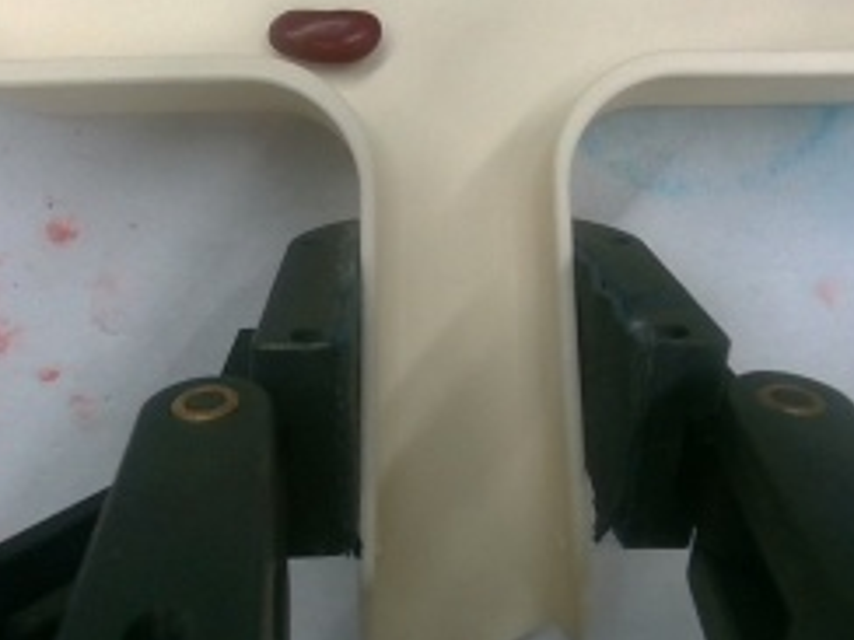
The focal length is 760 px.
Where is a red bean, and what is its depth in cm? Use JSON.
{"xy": [323, 36], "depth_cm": 10.2}
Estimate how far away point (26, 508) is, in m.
0.112
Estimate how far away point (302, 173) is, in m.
0.110
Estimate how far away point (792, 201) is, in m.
0.112
